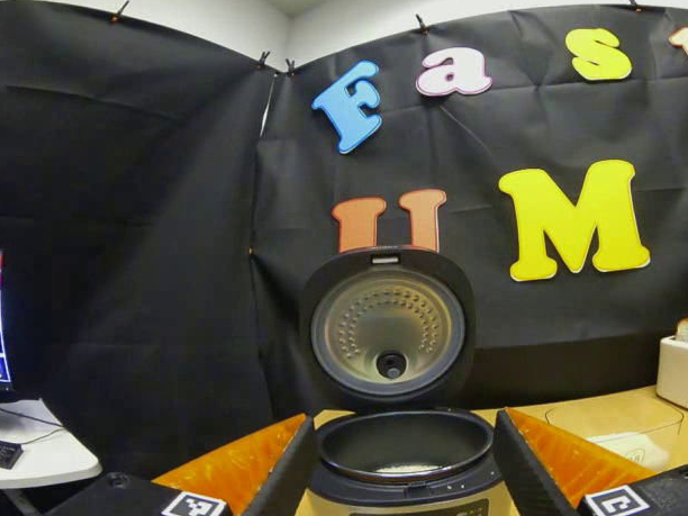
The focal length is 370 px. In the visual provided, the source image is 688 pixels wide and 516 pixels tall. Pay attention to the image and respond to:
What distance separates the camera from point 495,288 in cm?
73.0

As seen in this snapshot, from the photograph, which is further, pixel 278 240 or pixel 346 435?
pixel 278 240

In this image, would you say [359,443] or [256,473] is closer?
[256,473]

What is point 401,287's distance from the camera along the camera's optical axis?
41.0cm

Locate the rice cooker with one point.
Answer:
(407, 472)

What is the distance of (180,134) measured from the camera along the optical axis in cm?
93.0

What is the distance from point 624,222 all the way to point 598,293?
0.626 ft

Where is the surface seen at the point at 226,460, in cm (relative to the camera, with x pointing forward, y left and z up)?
(10.2, 4.6, -7.9)

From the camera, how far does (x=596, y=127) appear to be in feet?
2.061

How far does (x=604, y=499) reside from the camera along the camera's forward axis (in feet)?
0.161

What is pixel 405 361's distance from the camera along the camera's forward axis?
44.0cm

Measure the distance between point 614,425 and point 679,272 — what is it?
0.400 m

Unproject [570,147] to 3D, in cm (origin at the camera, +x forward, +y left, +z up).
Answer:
(65.9, -50.6, 29.8)

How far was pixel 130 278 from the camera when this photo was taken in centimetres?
81.2

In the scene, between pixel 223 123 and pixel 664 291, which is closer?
pixel 664 291

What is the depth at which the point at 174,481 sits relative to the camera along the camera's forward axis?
81mm

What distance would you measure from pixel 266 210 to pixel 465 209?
0.596m

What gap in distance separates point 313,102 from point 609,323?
3.831 ft
